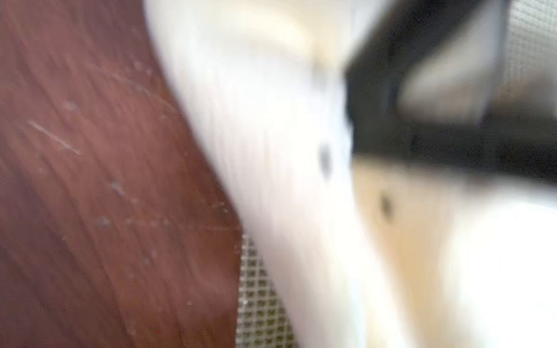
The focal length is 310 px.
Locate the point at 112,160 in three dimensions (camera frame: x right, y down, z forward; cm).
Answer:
(-3.7, -0.3, 7.4)

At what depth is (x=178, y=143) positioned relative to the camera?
0.255ft

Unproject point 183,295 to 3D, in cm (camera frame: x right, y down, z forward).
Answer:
(-2.4, 2.9, 8.1)

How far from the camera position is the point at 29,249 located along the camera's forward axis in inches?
2.76

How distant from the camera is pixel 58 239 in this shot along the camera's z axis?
0.235ft

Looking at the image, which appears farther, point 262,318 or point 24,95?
point 262,318

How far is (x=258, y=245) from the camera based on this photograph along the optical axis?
8.4 centimetres

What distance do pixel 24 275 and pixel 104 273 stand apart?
15 millimetres

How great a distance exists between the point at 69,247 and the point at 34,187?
0.045 ft

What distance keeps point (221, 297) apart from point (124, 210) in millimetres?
32

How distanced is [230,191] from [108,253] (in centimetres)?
3.1

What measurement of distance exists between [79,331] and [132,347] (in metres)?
0.01

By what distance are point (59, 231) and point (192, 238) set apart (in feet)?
0.09

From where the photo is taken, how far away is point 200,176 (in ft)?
0.26

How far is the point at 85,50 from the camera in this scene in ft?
0.23

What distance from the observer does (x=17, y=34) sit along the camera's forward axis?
6.7 cm

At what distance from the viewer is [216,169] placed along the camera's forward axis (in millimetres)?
81

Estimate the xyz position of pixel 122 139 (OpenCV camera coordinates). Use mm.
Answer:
(-35, -7, 74)

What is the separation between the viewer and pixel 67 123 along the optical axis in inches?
2.78
